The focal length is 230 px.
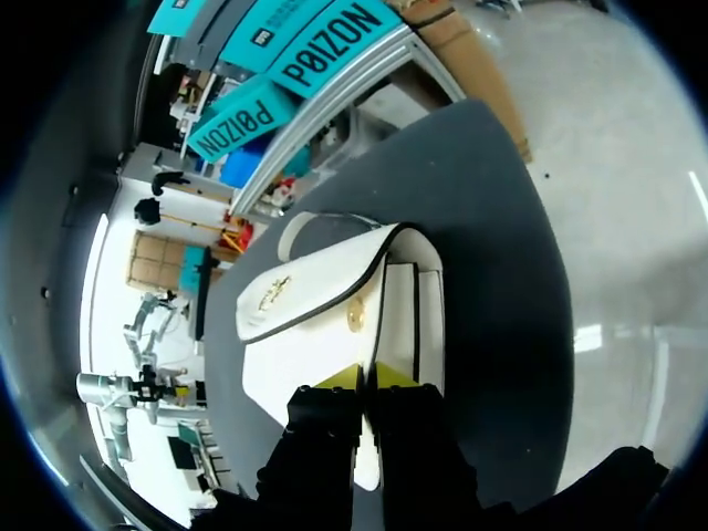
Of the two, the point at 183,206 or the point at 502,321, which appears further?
the point at 183,206

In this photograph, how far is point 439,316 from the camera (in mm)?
127

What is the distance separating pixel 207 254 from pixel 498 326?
1.859 meters

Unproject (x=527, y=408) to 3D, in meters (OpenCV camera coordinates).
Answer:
(0.087, 0.073, 0.090)

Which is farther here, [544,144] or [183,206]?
[183,206]

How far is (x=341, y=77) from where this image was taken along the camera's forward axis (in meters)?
0.423

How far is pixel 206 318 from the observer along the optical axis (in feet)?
2.968

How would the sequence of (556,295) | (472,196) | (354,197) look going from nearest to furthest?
(556,295)
(472,196)
(354,197)

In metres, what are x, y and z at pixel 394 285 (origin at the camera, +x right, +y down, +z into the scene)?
(0.015, 0.006, 0.130)

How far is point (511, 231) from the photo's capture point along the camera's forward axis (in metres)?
0.119

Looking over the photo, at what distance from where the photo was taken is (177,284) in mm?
2545

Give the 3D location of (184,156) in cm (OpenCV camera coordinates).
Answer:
(-283.0, -184.0, 245.0)

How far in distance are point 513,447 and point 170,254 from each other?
385.1 centimetres

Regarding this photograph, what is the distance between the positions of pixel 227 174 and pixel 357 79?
574 mm

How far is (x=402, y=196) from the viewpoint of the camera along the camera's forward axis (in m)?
0.186

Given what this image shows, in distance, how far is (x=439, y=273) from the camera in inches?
5.40

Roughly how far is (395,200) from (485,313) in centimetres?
11.8

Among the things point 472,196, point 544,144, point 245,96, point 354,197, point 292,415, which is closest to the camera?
point 292,415

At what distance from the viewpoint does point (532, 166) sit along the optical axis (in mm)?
732

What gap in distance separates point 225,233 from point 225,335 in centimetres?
313.1

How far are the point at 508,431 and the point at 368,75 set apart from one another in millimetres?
664

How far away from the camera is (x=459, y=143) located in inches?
6.03

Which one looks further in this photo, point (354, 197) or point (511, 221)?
point (354, 197)
